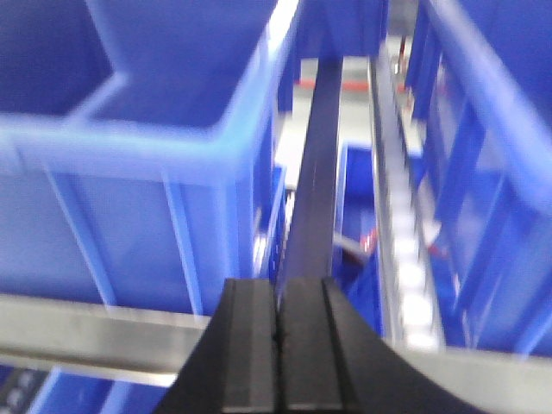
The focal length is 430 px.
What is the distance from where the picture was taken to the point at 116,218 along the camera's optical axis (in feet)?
0.844

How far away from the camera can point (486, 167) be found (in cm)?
27.9

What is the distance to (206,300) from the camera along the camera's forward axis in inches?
12.20

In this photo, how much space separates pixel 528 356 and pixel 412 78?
39.0cm

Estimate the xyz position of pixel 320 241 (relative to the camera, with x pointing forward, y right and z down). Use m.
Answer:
(0.334, 0.035, 0.038)

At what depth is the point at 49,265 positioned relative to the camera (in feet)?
0.973

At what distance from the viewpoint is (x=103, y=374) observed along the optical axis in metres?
0.369

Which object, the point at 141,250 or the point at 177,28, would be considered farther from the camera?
the point at 177,28

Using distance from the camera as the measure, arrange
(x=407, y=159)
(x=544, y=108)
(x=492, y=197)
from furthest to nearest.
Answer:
(x=544, y=108) → (x=407, y=159) → (x=492, y=197)

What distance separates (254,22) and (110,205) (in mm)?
428

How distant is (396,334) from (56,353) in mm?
280

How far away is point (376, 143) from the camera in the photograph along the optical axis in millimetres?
532

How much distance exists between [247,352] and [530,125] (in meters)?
0.205

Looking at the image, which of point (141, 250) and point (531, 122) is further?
point (141, 250)

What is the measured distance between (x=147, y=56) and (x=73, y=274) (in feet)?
1.447

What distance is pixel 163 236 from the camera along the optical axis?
0.863 ft

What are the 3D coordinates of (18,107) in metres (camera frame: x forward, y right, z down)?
(0.529, -0.315, -0.106)

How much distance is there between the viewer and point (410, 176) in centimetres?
46.9

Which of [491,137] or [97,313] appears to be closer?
[491,137]

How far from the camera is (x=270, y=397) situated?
7.2cm

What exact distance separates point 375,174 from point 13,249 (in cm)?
35.8

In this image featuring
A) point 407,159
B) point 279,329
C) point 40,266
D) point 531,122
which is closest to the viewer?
point 279,329

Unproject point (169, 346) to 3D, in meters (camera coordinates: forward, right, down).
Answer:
(0.331, -0.081, 0.118)
